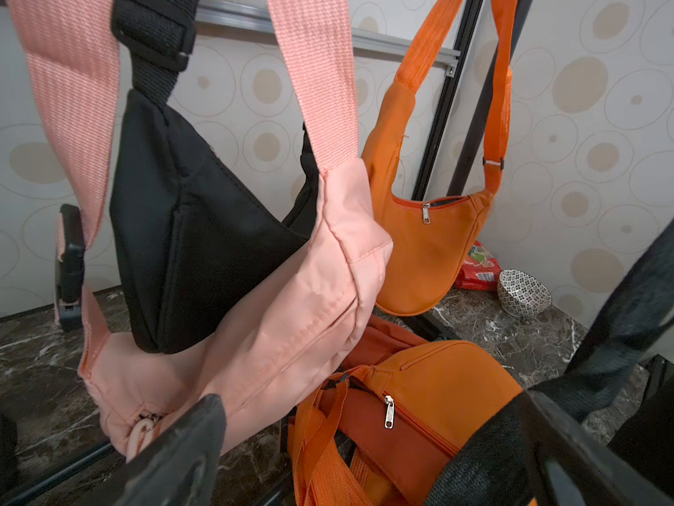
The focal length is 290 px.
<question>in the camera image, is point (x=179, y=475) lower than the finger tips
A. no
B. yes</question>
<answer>B</answer>
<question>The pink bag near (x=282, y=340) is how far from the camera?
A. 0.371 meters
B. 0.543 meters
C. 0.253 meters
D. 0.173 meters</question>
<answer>D</answer>
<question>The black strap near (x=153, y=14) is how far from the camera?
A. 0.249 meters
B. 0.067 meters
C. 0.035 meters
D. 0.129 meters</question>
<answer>D</answer>
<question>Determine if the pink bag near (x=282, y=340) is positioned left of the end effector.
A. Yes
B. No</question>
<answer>A</answer>
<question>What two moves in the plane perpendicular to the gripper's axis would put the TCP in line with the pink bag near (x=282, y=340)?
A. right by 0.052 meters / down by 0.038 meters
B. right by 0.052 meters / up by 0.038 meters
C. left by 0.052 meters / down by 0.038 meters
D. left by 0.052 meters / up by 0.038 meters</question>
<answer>C</answer>
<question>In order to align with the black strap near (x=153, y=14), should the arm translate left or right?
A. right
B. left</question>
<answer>B</answer>
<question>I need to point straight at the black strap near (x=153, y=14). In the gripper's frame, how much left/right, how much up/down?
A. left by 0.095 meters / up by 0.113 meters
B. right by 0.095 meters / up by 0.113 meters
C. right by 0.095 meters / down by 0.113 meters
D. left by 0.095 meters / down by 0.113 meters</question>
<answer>A</answer>
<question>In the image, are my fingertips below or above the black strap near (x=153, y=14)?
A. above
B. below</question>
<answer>B</answer>
